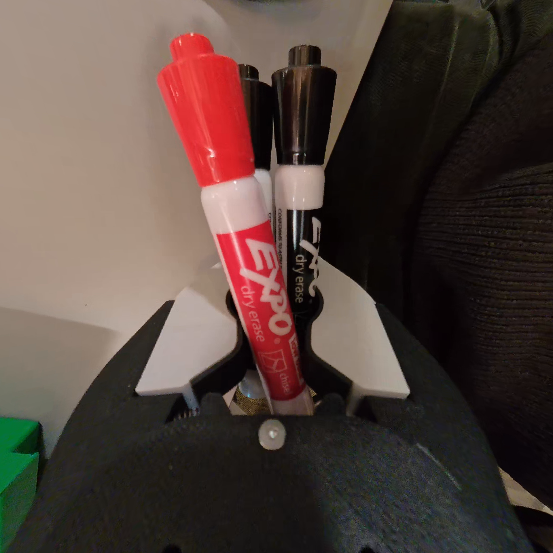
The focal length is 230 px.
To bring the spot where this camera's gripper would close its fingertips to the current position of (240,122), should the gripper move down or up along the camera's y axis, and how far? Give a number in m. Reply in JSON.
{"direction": "up", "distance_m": 0.027}

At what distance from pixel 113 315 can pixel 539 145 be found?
0.289 m

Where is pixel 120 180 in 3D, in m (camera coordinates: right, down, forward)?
(-0.091, -0.056, 0.136)

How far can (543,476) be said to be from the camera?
0.492 ft

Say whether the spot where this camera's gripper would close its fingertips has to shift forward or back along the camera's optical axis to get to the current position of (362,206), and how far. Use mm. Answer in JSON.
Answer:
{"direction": "forward", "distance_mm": 69}

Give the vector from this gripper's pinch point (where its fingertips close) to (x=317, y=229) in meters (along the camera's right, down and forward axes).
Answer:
(0.016, -0.008, -0.062)

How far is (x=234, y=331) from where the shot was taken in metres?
0.079

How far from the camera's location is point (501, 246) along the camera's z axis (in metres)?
0.147

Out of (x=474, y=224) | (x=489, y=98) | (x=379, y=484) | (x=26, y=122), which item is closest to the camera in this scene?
(x=379, y=484)

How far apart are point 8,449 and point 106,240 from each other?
0.462 feet

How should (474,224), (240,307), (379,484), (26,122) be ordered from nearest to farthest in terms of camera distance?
(379,484) → (240,307) → (26,122) → (474,224)

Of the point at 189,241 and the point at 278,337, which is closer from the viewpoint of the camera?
the point at 278,337

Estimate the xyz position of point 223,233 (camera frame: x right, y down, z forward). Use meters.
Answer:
(-0.014, -0.011, 0.062)

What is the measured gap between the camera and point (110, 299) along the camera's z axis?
152 mm

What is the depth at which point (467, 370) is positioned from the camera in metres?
0.184

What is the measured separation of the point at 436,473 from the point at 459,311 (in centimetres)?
16.8

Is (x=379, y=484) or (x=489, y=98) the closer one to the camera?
(x=379, y=484)

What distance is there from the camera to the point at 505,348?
0.162m

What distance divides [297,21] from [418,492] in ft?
0.651

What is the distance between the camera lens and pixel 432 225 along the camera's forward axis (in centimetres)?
18.5

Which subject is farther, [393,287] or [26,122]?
[393,287]

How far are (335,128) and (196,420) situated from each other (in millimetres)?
163

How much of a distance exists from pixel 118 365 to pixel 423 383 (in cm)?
8.8

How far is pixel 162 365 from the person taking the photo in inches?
2.70

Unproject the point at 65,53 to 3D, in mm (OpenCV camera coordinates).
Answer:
(-108, -114, 118)

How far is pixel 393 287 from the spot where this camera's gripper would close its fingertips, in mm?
143

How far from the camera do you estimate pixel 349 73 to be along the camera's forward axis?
0.448ft
